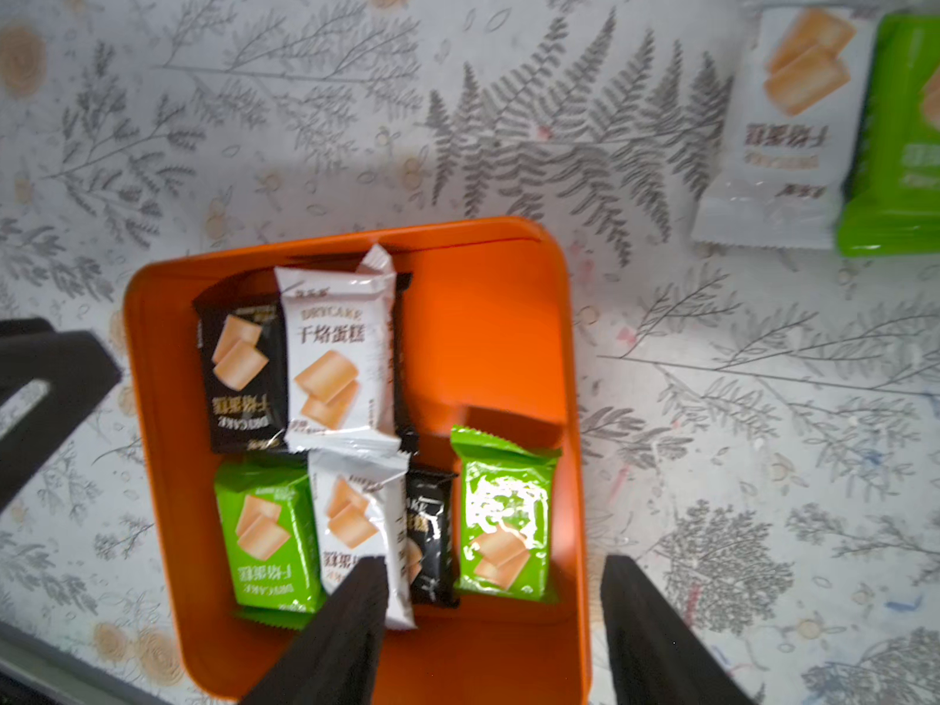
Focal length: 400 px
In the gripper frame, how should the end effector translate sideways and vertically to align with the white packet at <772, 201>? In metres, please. 0.109 m right and 0.068 m up
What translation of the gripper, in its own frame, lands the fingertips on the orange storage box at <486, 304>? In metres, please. 0.006 m left, 0.022 m up and 0.118 m forward
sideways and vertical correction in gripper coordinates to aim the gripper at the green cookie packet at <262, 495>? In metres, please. 0.112 m left and 0.054 m down
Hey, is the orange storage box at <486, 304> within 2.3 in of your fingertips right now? no
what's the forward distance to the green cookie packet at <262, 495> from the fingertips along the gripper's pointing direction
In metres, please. 0.077 m
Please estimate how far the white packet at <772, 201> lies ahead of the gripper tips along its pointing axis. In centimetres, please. 10.4 cm
